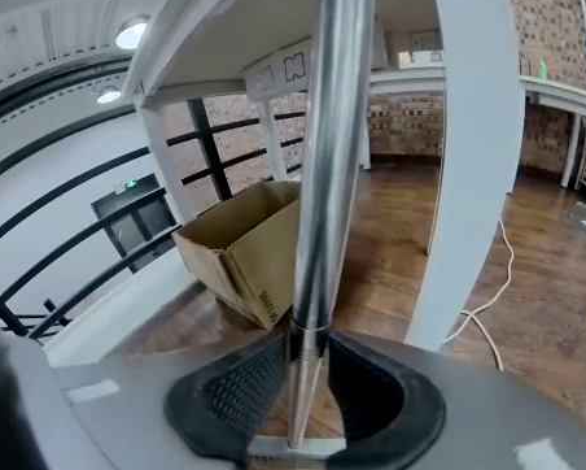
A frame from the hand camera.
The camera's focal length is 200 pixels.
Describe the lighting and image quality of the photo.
The scene is brightly lit, with wide-angle distortion and a slightly soft picture.
In this picture, how far from the camera is the shiny metal broom handle near (328, 104)?
0.059 metres
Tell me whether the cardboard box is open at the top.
Yes, the cardboard box is open at the top.
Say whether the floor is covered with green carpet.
No, it looks like brown wood.
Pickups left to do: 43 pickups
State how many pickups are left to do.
43 pickups
